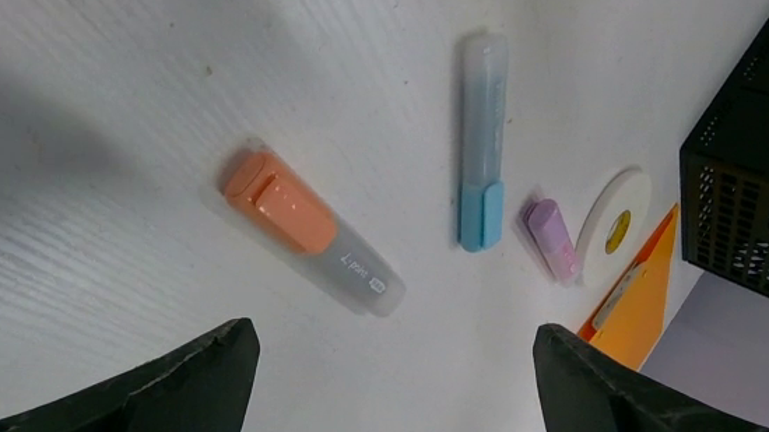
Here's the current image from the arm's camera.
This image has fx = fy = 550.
Prompt: Which of left or right would make the claim 'the tape roll isn't on the gripper's ___' the truth, judging by the camera view?
Response: left

Prompt: Would the NumPy slice img[:, :img.shape[1] // 2] include the tape roll?
Response: no

